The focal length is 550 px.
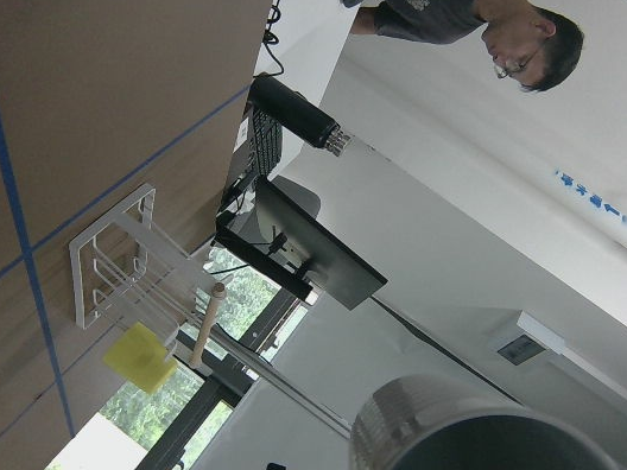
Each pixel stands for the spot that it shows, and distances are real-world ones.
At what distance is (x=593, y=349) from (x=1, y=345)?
2486 millimetres

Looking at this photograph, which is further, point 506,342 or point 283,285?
point 506,342

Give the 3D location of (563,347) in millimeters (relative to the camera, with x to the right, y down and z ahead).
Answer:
(1154, 519, 2540)

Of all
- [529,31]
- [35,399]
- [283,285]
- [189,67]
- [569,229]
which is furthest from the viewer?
[569,229]

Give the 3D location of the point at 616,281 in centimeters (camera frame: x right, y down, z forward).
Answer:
(132.6, 20.5, 240.0)

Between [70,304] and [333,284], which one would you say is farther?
[333,284]

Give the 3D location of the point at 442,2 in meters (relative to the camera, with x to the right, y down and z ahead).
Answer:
(0.364, -0.656, 1.558)

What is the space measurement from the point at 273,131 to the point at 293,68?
17.2cm

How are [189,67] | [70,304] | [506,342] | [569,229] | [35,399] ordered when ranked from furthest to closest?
[506,342], [569,229], [35,399], [70,304], [189,67]

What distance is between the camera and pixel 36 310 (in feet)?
2.21

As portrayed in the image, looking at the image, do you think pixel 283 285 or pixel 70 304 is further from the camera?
pixel 283 285

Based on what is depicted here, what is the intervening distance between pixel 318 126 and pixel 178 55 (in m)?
0.53

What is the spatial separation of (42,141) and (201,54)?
0.725 ft

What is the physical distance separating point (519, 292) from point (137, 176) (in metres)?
2.18

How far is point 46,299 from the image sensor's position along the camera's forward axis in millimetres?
681

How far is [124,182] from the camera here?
0.66 meters

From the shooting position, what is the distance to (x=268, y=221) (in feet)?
4.03

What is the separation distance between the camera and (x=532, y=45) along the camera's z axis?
4.752ft

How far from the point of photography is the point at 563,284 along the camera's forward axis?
2.34 m

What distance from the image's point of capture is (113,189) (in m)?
0.65

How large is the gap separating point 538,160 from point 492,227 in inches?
15.33

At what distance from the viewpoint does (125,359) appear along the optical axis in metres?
0.74

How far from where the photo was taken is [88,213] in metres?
0.63
